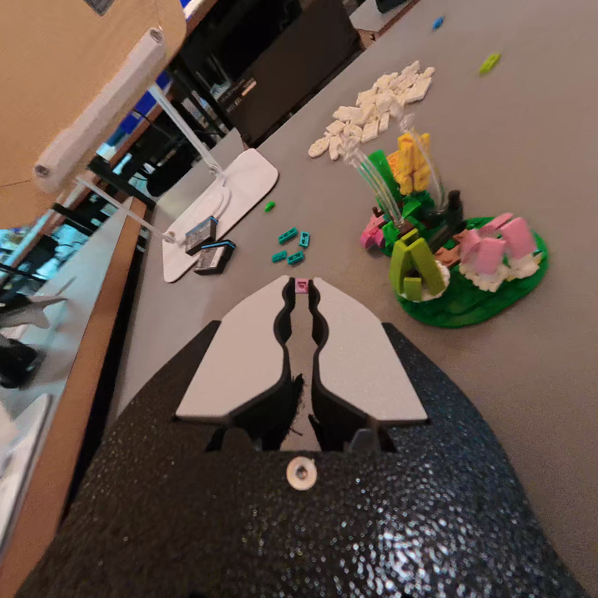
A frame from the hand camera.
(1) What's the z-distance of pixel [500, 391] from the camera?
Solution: 119 millimeters.
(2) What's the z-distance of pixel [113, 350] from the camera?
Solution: 373 millimeters.
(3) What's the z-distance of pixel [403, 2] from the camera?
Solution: 359 millimeters.
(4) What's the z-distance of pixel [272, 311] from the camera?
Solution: 101 millimeters.
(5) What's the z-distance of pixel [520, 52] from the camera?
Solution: 203 millimeters.
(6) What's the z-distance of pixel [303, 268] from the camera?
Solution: 229 millimeters.
